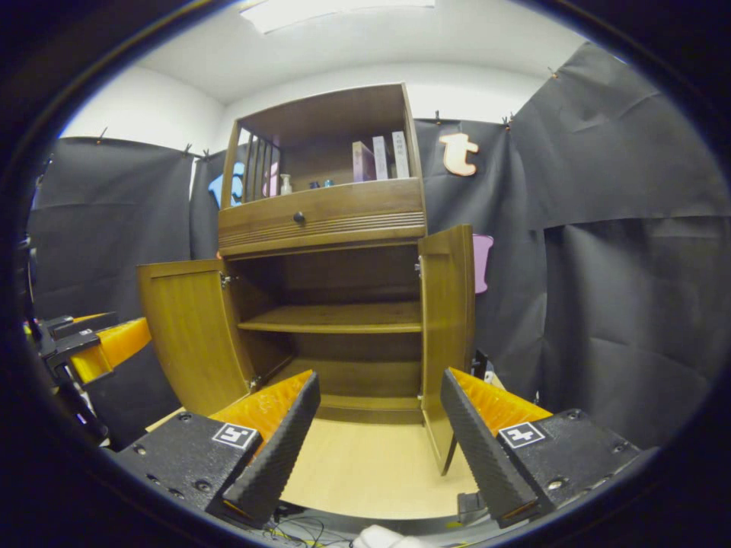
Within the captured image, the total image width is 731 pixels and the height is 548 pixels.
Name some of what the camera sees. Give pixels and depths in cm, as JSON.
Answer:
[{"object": "brown wooden shoe cabinet", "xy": [324, 221], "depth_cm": 55.2}, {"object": "inner shelf", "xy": [335, 318], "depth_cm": 67.5}]

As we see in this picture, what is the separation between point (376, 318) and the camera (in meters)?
0.65

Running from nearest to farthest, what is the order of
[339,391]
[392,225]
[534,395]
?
[392,225] → [339,391] → [534,395]

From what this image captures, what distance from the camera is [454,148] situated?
1.02 m

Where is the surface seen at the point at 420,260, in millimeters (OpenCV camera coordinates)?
(117, -32, 501)

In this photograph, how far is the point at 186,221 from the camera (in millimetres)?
1070

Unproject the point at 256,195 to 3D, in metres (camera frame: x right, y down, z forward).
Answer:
(-0.423, -0.347, 0.825)

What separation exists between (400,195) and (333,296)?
0.58 meters

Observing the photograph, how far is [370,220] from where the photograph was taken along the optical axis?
530 millimetres

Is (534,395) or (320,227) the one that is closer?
(320,227)

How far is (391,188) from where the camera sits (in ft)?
1.70

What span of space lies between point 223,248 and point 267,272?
0.904 ft

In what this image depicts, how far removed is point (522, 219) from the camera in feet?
3.24

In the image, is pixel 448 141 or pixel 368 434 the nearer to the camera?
pixel 368 434

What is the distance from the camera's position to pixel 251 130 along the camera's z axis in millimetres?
737

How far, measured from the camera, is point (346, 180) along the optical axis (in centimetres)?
94.2

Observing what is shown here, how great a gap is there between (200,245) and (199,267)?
0.81 m

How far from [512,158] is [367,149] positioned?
82.5 cm
